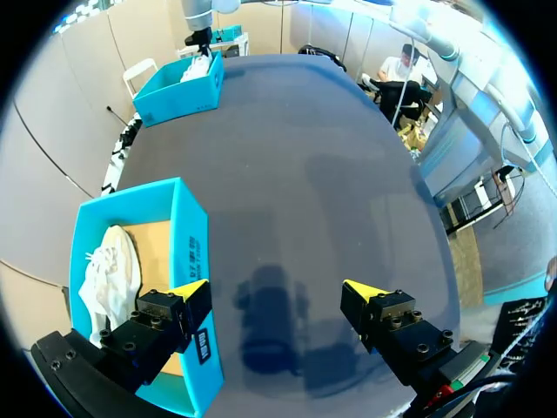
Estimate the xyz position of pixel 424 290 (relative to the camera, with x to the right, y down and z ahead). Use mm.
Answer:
(362, 190, 315)

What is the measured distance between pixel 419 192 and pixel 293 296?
1.538ft

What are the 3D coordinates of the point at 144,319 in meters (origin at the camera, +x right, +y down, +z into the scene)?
(-0.057, 0.046, 0.054)

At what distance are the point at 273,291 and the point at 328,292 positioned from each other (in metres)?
0.106

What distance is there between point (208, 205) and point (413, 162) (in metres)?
0.642

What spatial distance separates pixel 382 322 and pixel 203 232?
335 millimetres

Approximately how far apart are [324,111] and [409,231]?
0.464 m

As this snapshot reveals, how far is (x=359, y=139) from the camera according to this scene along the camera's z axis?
500 millimetres

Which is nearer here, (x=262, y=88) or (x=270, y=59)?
(x=262, y=88)

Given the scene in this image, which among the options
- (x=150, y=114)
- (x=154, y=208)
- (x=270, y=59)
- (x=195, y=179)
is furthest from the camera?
(x=270, y=59)

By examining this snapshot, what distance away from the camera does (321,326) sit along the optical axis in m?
0.295

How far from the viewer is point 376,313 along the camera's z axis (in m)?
0.063

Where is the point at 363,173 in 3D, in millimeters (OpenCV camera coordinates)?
(229, -105, 444)

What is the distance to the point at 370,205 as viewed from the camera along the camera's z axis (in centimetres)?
40.4

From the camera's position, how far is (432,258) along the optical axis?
34.8cm

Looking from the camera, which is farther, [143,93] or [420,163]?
[420,163]

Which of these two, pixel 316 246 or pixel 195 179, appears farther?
pixel 195 179

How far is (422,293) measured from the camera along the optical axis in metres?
0.311

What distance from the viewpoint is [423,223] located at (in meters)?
0.389

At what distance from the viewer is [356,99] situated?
24.18 inches

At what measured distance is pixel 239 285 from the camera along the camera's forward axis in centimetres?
32.6

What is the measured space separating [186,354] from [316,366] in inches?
9.59

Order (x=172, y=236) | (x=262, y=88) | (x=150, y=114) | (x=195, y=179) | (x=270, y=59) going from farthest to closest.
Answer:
(x=270, y=59)
(x=262, y=88)
(x=150, y=114)
(x=195, y=179)
(x=172, y=236)
